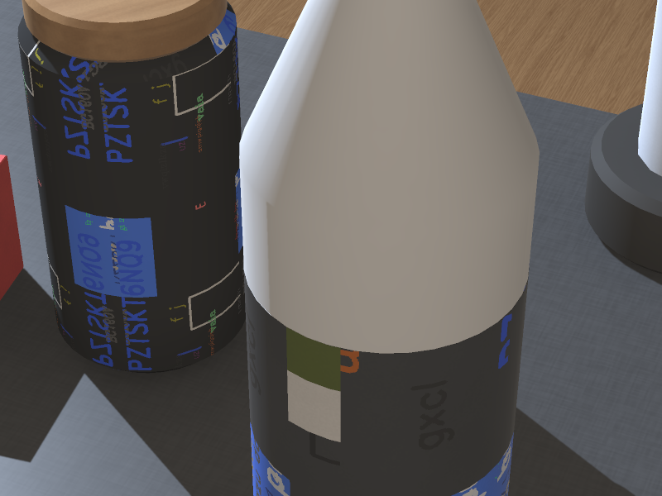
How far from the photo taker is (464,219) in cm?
39.1

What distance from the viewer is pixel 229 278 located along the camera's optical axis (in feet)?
2.014

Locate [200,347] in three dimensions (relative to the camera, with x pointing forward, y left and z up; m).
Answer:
(0.619, 0.049, -0.037)

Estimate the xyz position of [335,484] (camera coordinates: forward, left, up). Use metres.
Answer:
(0.443, -0.001, -0.064)

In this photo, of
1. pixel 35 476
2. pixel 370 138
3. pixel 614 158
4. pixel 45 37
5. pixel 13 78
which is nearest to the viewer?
pixel 370 138

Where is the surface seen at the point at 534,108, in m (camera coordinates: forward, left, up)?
(0.770, -0.095, 0.065)

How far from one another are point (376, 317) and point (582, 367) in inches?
9.55

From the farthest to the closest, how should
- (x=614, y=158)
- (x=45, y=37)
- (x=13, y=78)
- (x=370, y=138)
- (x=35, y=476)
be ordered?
(x=13, y=78)
(x=614, y=158)
(x=35, y=476)
(x=45, y=37)
(x=370, y=138)

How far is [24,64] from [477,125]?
223 millimetres

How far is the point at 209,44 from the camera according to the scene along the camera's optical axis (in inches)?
21.77

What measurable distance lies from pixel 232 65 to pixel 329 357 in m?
0.180

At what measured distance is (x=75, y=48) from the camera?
0.538 m

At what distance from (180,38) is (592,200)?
8.68 inches

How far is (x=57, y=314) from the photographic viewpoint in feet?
2.068

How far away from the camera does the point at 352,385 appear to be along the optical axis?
16.47 inches

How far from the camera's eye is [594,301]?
2.164ft

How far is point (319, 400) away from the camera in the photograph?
426mm

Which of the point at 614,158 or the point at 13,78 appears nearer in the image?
the point at 614,158

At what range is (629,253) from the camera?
67.3 cm

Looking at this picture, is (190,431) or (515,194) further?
(190,431)

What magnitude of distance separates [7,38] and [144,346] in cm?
26.9

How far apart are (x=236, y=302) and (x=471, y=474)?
0.646 feet
